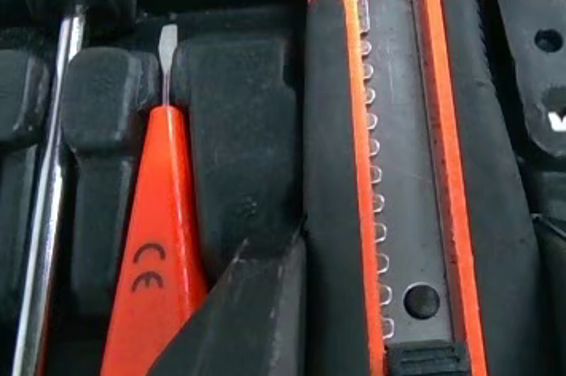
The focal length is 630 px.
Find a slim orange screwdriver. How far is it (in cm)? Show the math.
Pixel: (163, 285)
Opposite edges: (121, 263), (203, 278)
Size in the image = sqrt((203 - 121)**2 + (278 - 263)**2) = 83 px
Physical size ~ 1.2 cm
Depth = focal length * physical size / size in the image = 630 * 1.2 / 83 = 9.1 cm
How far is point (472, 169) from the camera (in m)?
0.092
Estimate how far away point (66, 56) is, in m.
0.110
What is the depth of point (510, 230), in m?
0.090
